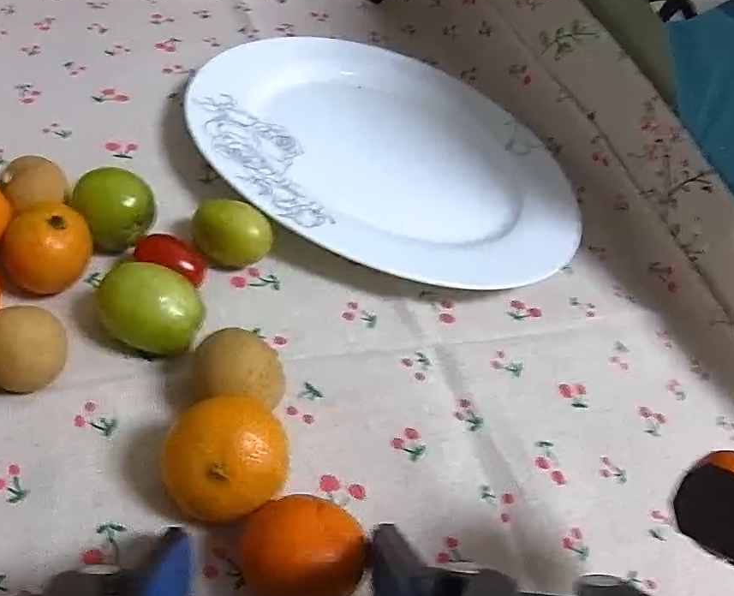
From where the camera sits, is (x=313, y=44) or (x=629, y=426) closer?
(x=629, y=426)

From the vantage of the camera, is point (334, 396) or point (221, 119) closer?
point (334, 396)

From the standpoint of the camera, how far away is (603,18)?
34.0 centimetres

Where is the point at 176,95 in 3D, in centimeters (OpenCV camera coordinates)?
(-9.4, -10.7, 30.8)

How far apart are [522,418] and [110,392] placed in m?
0.148

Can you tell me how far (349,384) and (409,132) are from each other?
7.05 inches

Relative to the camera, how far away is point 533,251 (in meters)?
0.294

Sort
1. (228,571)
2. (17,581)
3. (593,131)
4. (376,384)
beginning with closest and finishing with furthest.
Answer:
(17,581)
(228,571)
(376,384)
(593,131)

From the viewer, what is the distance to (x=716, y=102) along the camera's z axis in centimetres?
27.6

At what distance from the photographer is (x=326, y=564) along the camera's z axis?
146 millimetres

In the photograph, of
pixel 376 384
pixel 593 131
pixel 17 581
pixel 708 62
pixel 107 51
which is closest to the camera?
pixel 17 581

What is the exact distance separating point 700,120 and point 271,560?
28.6cm

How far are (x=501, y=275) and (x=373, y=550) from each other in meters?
0.155

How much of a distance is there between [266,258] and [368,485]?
101 millimetres

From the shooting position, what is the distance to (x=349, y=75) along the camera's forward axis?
36.5 centimetres

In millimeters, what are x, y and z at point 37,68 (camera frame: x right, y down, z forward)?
(-168, -128, 291)

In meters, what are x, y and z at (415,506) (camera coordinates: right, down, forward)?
(0.016, 0.065, 0.193)

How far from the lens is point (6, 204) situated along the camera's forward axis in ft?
0.641

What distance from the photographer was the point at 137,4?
0.365 metres

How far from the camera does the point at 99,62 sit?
1.011 feet

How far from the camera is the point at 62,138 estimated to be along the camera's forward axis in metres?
0.261

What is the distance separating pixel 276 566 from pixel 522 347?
15.2 cm

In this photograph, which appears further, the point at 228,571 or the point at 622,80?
the point at 622,80
